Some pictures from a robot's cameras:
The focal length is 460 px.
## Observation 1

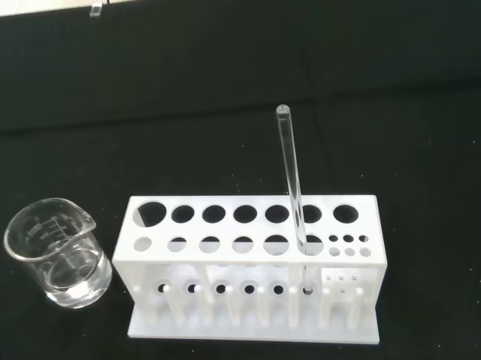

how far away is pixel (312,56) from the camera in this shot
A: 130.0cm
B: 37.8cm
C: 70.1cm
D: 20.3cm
C
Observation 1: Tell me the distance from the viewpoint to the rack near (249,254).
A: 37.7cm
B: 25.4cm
A
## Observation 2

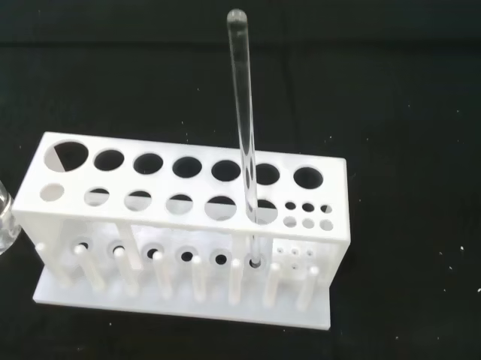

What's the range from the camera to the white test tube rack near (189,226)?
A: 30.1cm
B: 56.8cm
A
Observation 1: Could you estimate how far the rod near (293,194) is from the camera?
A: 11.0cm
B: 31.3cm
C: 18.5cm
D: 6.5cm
B
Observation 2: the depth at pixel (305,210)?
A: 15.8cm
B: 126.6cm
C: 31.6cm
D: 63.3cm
C
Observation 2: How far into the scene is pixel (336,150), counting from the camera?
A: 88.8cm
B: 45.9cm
B
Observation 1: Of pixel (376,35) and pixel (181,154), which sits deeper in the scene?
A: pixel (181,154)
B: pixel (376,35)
B
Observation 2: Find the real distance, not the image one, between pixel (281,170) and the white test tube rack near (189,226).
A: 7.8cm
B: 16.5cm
A
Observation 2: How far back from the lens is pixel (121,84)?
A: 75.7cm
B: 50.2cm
B
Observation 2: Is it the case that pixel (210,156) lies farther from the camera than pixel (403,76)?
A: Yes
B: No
B
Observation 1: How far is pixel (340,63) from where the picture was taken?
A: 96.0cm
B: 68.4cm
B
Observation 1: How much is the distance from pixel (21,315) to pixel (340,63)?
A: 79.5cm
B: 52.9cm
B
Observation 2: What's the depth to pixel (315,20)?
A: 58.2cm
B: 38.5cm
A
